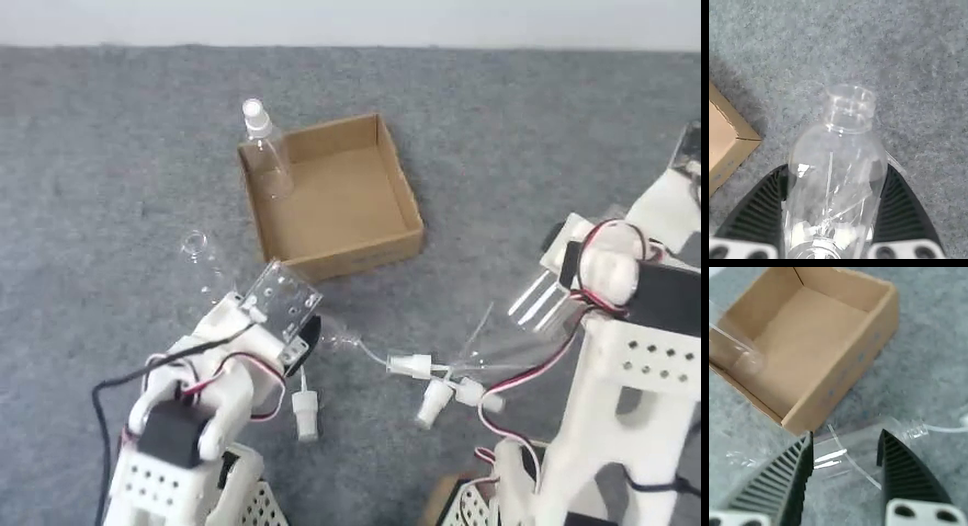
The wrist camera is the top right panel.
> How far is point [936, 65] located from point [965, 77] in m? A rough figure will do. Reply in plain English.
Approximately 0.03 metres.
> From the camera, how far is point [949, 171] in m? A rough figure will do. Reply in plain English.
It's 0.26 metres away.
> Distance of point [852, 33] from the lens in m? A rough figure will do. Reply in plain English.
Approximately 0.29 metres.
